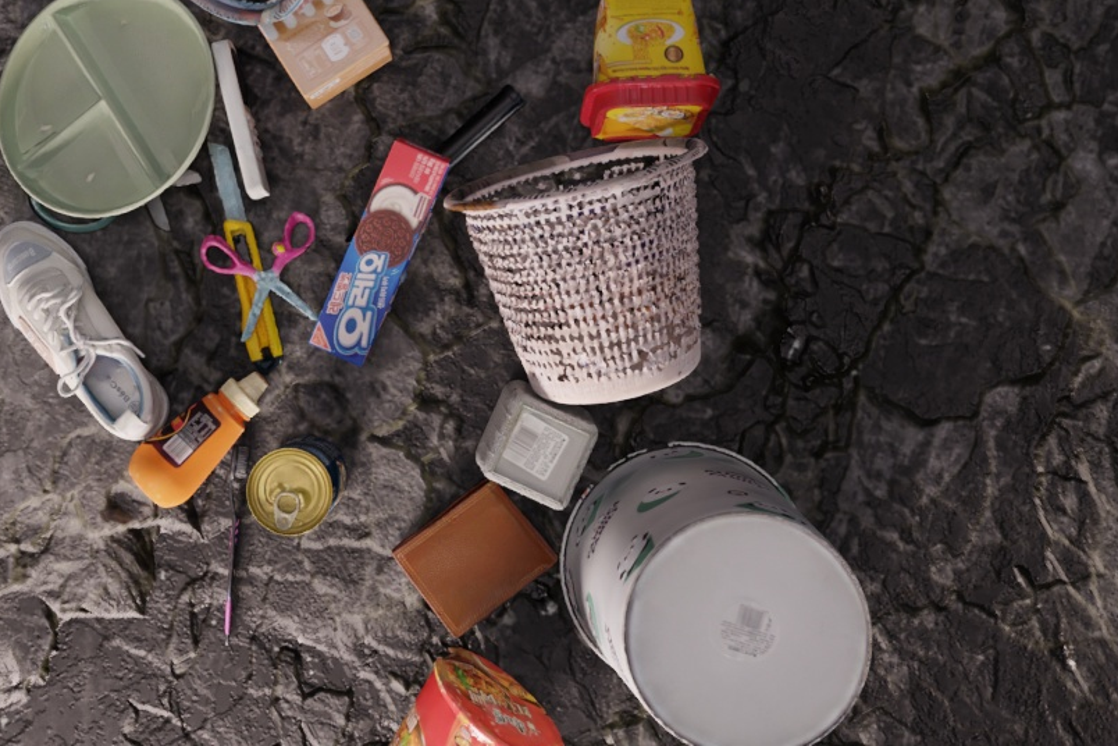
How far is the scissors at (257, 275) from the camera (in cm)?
119.8
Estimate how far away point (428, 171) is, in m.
1.19
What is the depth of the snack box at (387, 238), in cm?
116.8
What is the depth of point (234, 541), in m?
1.20
